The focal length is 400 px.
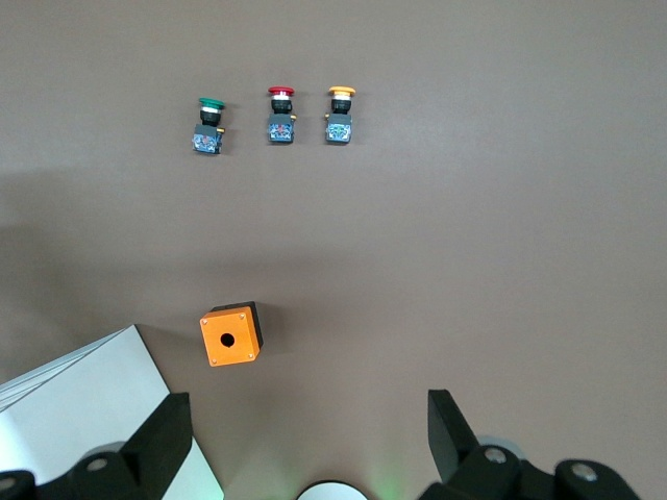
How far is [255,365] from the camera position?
2.247 ft

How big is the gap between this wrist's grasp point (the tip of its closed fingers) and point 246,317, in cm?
46.5

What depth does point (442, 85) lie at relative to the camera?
1.967 feet

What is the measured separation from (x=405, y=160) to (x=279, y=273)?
0.877ft

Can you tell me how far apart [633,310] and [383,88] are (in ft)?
1.751

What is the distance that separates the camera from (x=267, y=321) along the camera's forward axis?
2.203 ft

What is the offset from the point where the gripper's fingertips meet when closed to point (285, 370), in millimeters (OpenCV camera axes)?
(-76, 142, 521)

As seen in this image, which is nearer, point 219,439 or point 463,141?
point 463,141

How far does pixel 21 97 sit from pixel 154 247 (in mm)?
307

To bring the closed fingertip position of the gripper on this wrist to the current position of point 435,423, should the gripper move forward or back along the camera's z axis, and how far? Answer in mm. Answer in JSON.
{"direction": "back", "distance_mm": 22}

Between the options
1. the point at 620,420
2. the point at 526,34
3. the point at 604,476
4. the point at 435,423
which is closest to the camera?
the point at 604,476

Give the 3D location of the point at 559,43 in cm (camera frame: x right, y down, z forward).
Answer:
(32.6, -30.4, 58.3)

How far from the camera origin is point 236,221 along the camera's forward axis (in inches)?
25.43

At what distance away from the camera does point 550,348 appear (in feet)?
2.164

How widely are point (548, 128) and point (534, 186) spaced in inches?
3.48

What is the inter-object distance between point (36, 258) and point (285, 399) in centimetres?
47.9

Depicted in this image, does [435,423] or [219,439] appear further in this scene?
[219,439]

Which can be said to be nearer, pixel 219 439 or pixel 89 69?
pixel 89 69

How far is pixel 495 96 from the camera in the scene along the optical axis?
0.599 m

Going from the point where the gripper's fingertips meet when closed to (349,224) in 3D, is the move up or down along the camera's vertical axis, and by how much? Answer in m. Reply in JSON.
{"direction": "up", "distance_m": 0.103}

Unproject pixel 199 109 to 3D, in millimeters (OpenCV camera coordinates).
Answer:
(-211, -219, 620)

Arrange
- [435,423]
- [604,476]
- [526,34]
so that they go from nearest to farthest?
[604,476]
[435,423]
[526,34]

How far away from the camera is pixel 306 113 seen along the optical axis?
0.614 meters

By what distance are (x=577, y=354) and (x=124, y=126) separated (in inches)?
32.20

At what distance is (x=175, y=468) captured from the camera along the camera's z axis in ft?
0.437

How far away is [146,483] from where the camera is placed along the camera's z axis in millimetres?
116

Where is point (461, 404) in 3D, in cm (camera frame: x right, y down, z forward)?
(21.3, 26.0, 68.3)
